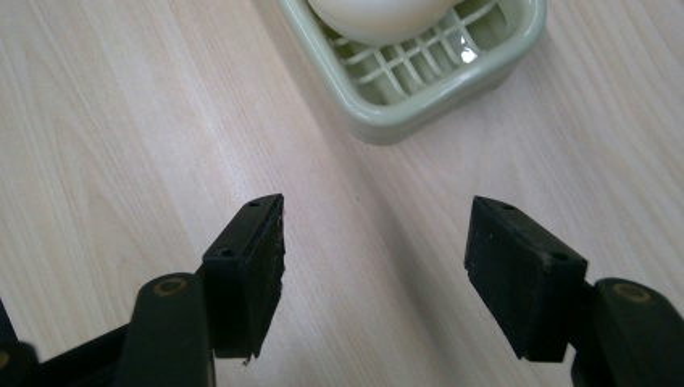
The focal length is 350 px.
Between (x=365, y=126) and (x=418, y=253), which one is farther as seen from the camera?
(x=418, y=253)

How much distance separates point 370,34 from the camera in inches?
5.30

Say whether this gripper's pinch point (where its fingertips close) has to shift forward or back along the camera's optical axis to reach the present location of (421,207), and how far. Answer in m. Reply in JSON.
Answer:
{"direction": "forward", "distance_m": 0.049}

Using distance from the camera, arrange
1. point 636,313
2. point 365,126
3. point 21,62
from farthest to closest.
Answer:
1. point 21,62
2. point 365,126
3. point 636,313

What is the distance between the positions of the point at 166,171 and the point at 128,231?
3.6cm

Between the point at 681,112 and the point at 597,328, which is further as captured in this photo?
the point at 681,112

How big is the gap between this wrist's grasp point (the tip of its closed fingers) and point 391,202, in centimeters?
5.2

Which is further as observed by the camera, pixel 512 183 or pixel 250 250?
pixel 512 183

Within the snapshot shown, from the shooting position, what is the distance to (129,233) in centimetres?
17.5

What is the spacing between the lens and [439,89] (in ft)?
0.430

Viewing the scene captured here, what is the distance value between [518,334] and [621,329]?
0.077ft

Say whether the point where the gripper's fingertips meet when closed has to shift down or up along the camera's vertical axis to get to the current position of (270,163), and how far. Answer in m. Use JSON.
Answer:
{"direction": "up", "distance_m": 0.021}

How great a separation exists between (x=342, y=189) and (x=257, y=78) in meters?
0.068

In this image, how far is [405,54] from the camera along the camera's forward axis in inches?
5.98

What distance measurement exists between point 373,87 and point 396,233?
0.216 feet

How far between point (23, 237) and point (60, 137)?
5.5 centimetres

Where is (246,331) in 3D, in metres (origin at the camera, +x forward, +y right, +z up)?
(0.072, -0.020, -0.028)

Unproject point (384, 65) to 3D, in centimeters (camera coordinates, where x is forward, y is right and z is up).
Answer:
(15.2, 1.9, 5.6)

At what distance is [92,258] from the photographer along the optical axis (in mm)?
177

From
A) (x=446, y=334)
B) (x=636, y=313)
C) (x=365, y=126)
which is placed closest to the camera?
(x=636, y=313)

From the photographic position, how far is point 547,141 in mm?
156

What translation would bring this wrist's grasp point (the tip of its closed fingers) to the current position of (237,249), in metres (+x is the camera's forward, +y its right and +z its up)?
(-0.041, -0.030, -0.005)

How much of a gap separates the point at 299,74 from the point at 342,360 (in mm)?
137

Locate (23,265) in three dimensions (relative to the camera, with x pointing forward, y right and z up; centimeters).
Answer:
(18.0, -16.5, -3.7)

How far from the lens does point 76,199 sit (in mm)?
178

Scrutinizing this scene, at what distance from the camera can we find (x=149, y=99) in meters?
0.175

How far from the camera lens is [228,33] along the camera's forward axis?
6.75 inches
